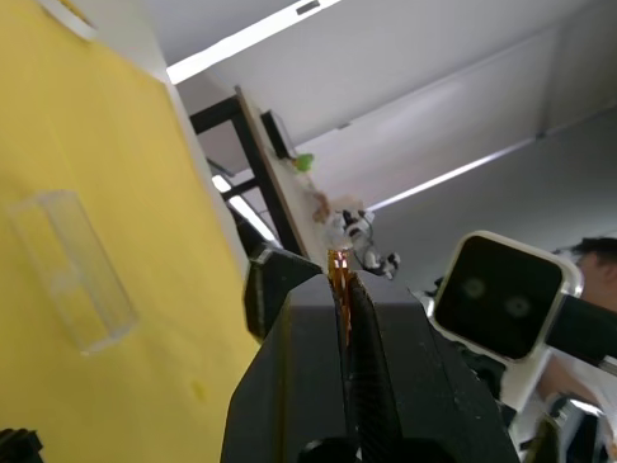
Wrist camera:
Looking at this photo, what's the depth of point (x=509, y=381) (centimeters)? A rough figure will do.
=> 20 centimeters
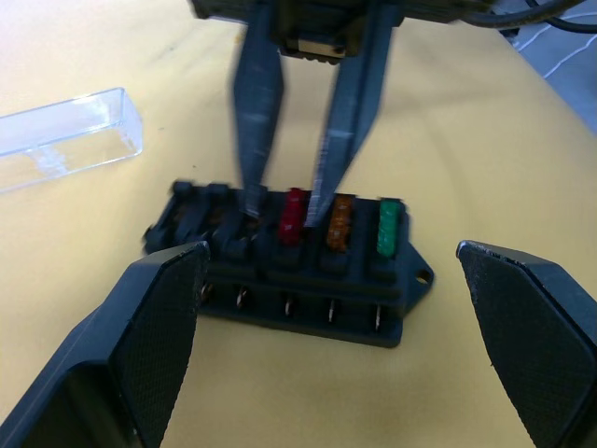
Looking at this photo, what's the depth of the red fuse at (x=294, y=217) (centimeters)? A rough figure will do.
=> 13 centimeters
